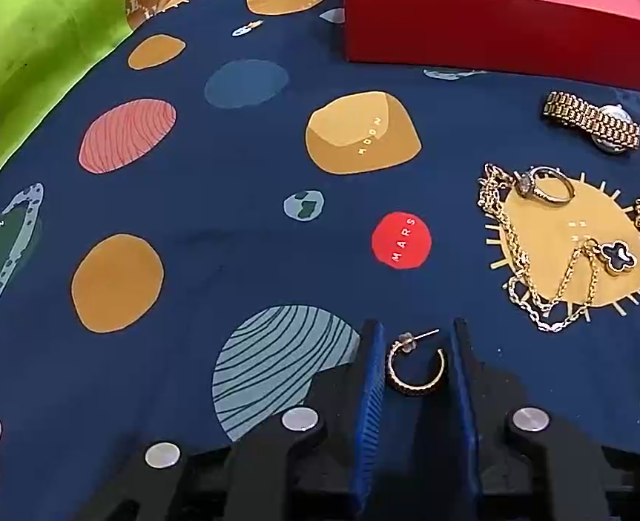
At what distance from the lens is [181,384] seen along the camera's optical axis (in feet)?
0.412

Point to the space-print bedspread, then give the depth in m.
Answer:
(176,266), 0.147 m

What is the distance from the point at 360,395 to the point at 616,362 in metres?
0.088

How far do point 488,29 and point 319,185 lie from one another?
112 millimetres

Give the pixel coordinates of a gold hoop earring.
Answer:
(415,365)

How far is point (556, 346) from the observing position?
0.123 m

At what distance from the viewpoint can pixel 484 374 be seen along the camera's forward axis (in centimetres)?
8.8

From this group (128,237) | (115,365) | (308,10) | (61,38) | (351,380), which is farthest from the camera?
(308,10)

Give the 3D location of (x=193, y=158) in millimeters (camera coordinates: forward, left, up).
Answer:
(177, 52, 40)

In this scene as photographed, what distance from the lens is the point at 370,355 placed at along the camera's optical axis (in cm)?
10.1

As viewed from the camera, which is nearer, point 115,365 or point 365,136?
point 115,365

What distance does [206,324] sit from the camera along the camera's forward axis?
0.136 metres

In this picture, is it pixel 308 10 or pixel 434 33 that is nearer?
pixel 434 33

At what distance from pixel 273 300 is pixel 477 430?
8.0 cm

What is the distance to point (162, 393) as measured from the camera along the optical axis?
0.124m

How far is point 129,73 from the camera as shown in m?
0.224

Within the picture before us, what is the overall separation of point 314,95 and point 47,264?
135 mm

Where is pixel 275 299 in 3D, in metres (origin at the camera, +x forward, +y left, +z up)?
(0.139, 0.014, -0.012)

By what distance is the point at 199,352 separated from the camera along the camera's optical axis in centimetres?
13.1
